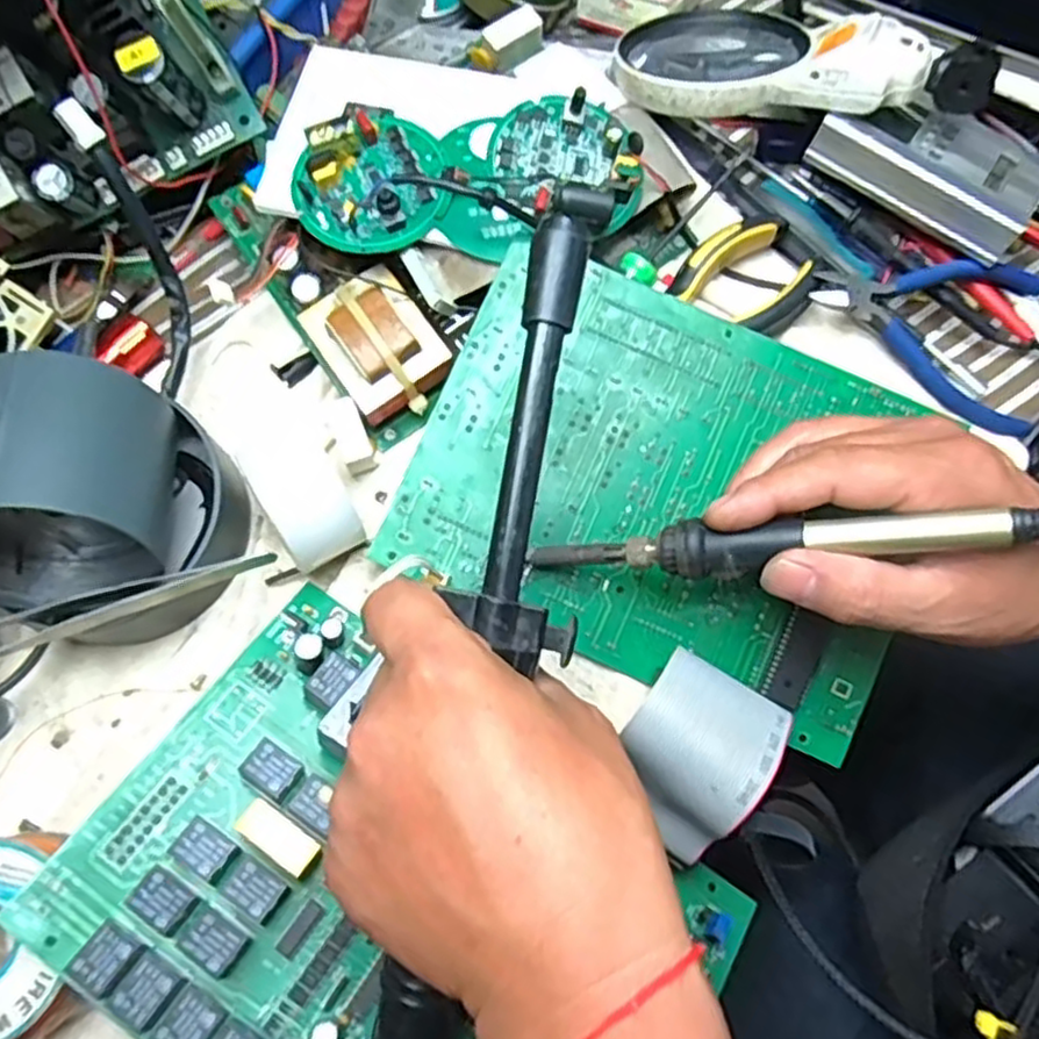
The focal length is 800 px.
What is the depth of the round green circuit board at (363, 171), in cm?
35.8
